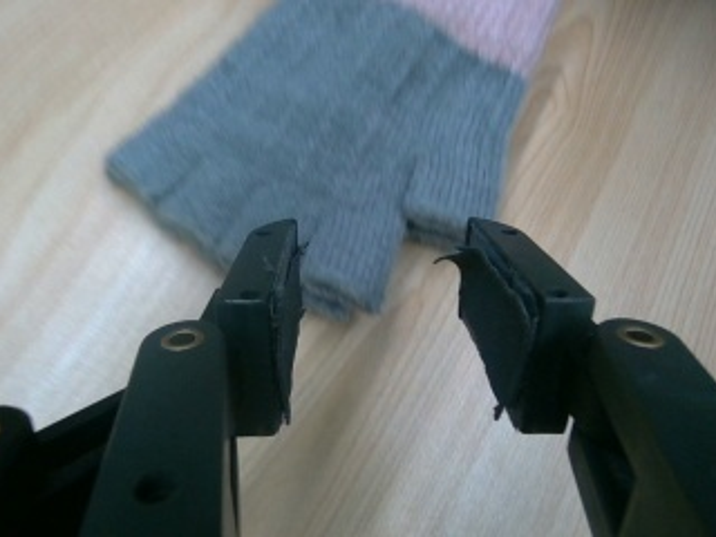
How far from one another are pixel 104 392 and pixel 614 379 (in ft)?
0.420

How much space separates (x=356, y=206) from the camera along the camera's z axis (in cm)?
15.9

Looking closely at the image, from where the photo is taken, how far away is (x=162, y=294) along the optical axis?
0.148 m

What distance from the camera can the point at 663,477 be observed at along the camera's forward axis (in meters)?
0.053

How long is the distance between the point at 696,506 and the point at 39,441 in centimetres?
7.6

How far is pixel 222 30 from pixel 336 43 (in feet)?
0.156

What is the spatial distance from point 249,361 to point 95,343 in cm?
8.5

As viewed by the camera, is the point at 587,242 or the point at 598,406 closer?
the point at 598,406

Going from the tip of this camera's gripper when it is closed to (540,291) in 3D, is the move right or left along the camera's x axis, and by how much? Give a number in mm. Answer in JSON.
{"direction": "right", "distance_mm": 26}

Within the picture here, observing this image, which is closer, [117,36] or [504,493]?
[504,493]

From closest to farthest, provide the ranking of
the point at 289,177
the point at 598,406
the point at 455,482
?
the point at 598,406 < the point at 455,482 < the point at 289,177

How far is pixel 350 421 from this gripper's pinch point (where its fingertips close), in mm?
60

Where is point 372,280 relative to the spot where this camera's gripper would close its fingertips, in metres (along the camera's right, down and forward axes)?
(0.002, 0.008, 0.042)

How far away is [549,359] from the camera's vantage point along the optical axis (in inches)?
3.14

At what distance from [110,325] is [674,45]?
0.848 ft

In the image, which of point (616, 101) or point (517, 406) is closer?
point (517, 406)

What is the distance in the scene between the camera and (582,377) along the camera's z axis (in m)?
0.079

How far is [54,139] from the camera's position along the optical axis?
0.163m

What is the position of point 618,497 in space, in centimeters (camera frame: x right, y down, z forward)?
(3.5, 3.1, 6.6)

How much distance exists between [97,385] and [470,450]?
0.109m

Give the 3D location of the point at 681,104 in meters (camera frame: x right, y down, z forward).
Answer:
(0.137, -0.070, 0.207)

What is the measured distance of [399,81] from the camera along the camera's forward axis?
179 mm

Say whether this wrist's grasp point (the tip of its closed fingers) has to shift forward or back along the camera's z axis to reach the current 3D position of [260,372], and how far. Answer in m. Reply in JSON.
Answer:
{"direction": "back", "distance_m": 0.028}

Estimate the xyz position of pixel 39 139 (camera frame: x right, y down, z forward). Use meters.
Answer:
(-0.108, -0.044, 0.162)

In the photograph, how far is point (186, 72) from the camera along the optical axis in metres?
0.180

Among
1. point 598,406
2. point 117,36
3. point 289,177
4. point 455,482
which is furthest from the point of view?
point 117,36

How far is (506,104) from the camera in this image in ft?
0.604
